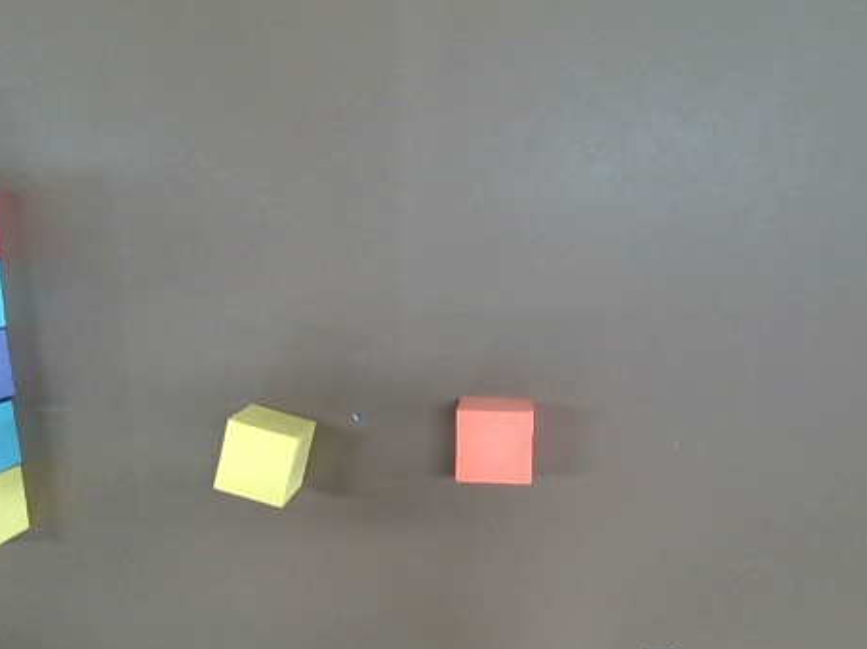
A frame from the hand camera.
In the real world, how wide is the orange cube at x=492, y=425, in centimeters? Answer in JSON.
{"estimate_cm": 6}
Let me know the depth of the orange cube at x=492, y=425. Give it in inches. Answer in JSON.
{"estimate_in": 23}
